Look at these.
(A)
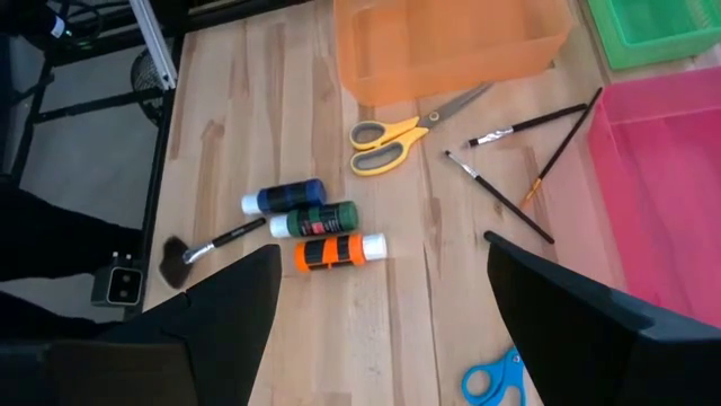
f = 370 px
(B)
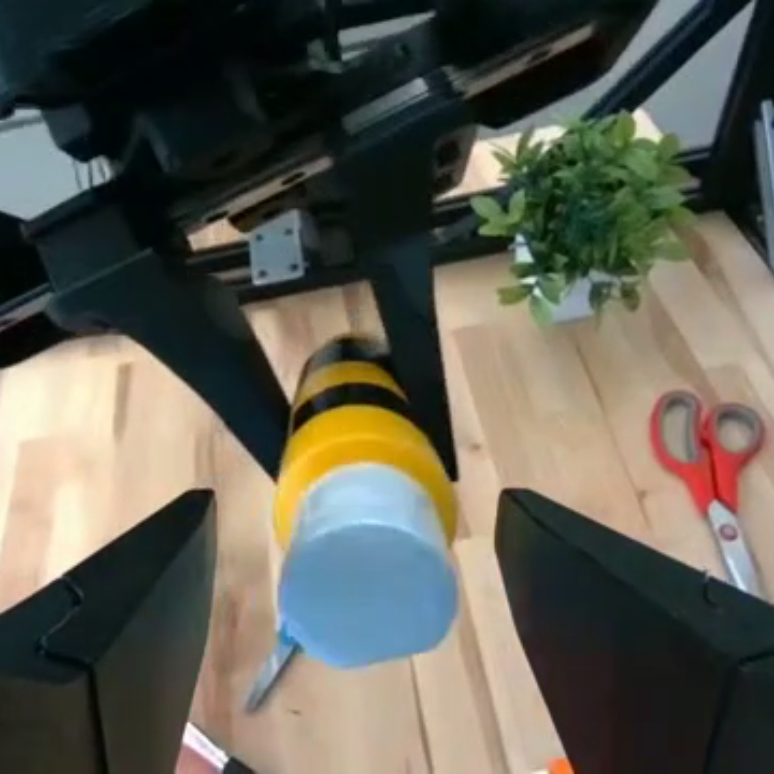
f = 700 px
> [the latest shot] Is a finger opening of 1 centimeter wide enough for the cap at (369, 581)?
no
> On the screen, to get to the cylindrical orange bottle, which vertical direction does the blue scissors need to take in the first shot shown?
up
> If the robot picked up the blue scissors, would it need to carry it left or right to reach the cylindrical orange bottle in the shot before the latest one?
left
